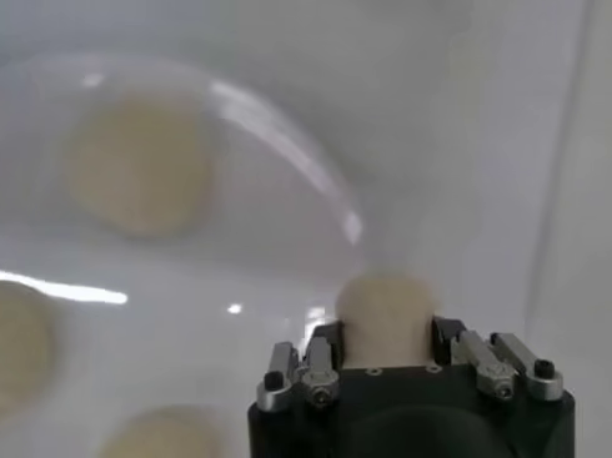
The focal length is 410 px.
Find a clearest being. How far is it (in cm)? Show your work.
Location: (138, 166)
Edges: (126, 232), (150, 101)
Size in pixels = √((150 − 126)² + (232 − 101)²) = 133 px
Physical size ≈ 8.7 cm
Depth = focal length × physical size / size in pixels = 410 × 8.7 / 133 = 26.8 cm
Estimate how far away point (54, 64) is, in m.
0.238
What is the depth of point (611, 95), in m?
0.457
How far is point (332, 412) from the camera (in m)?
0.140
